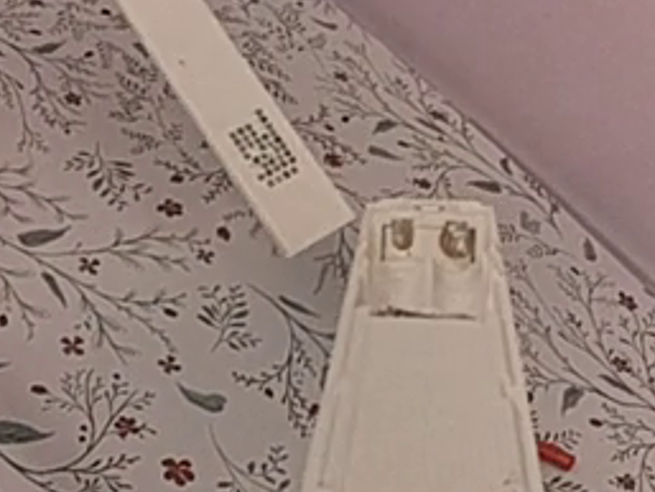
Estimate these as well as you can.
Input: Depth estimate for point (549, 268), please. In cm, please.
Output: About 65.5cm from the camera.
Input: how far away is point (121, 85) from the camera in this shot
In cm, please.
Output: Around 64.7cm.
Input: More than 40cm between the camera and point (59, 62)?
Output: Yes
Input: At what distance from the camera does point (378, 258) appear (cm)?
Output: Looks like 15.7cm.
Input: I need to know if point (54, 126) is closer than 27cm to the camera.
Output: No
